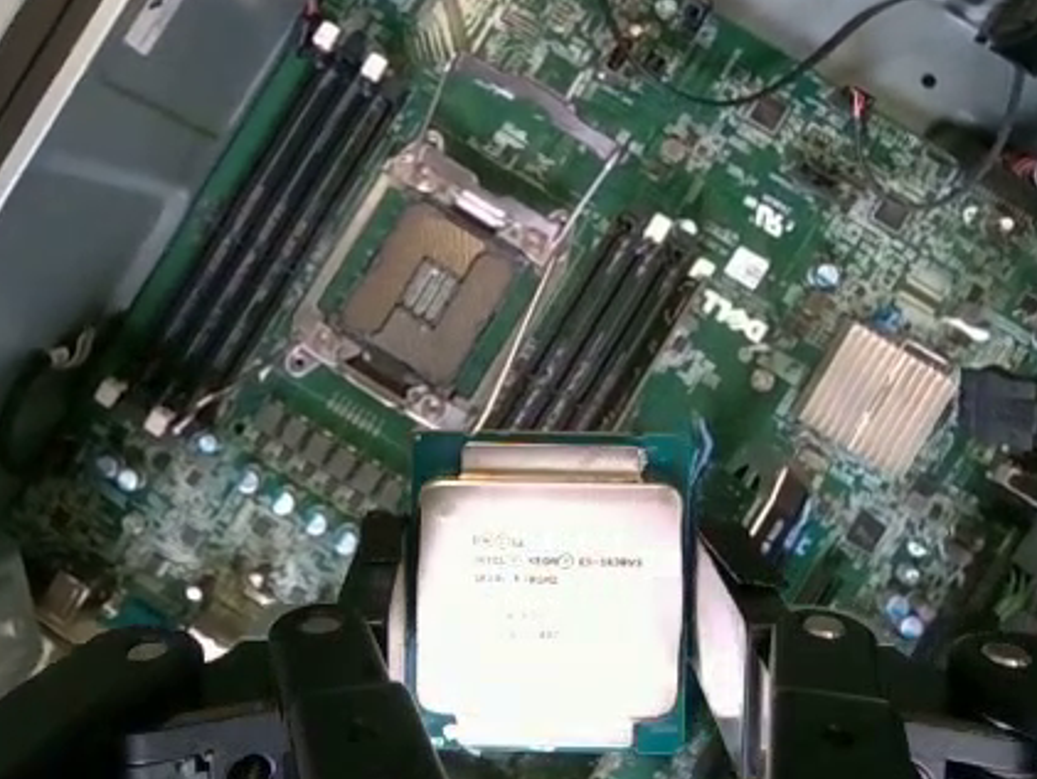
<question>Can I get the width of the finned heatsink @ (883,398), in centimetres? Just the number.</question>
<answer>4.7</answer>
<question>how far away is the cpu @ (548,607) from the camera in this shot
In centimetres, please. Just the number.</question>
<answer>13.9</answer>
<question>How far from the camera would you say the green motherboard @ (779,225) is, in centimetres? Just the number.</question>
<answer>36.0</answer>
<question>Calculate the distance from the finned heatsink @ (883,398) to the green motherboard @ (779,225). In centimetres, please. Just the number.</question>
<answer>7.2</answer>
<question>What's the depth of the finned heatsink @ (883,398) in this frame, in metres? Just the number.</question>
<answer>0.348</answer>
